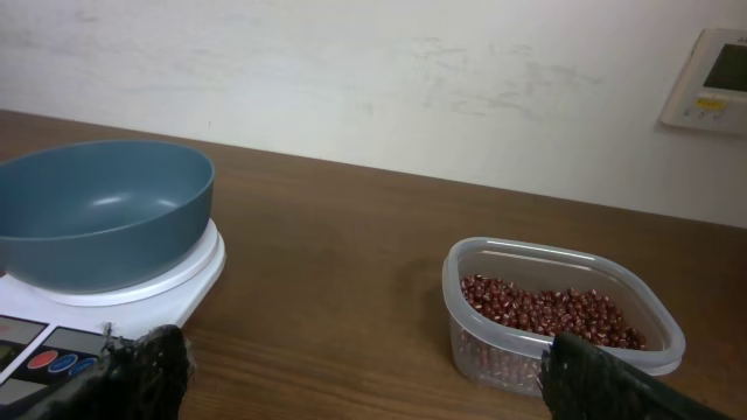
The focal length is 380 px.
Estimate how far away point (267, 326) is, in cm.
31.6
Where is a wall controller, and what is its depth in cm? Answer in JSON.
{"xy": [712, 79], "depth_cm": 48.9}
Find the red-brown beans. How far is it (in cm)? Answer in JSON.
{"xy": [543, 314], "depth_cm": 30.3}
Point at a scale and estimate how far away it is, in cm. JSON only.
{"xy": [187, 274], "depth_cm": 30.8}
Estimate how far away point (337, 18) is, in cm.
53.3
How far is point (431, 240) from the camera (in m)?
0.459
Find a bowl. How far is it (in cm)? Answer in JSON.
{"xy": [100, 216], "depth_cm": 35.1}
